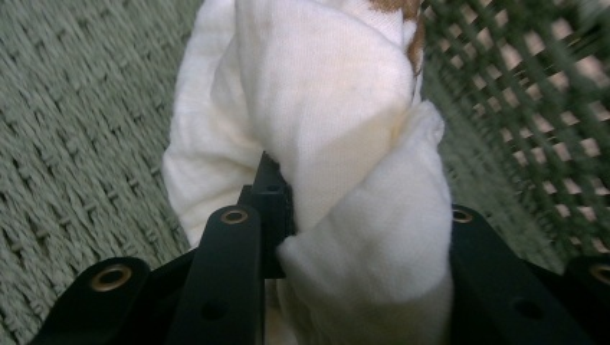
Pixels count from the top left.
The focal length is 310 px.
Query: In this picture, how far from the camera is pixel [394, 82], in inches? Leave out the unit.
Result: 3.2
Query: So which is further, pixel [158, 223] or pixel [452, 292]?
Result: pixel [158, 223]
Query: Quick sanity check: pixel [42, 281] more than 10 inches out from the camera? Answer yes or no.
Result: No
Query: So how far away from us is pixel [173, 279] in this picture, in inches? Leave out the unit.
Result: 2.6
Query: Check: pixel [23, 233] nearer than 11 inches to camera? Answer yes or no.
Result: Yes
Query: What is the direct line distance between pixel [23, 233] and pixel [452, 292], in inches? Leave out the unit.
Result: 6.3
